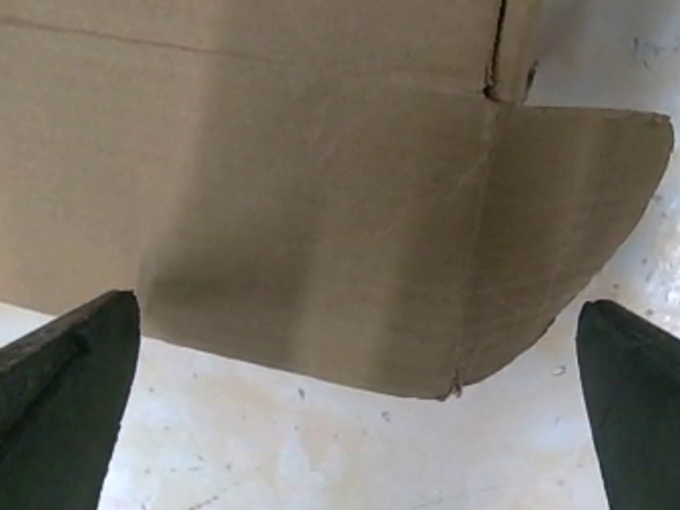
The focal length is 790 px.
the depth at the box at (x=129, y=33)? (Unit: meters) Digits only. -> 0.138
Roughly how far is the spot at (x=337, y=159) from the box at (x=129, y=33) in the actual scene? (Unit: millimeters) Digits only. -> 43
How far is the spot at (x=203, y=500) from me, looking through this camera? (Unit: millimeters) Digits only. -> 250
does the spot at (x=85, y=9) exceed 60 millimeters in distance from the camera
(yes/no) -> Yes
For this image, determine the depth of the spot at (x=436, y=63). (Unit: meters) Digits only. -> 0.127
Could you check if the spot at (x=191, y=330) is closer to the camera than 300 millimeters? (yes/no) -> Yes
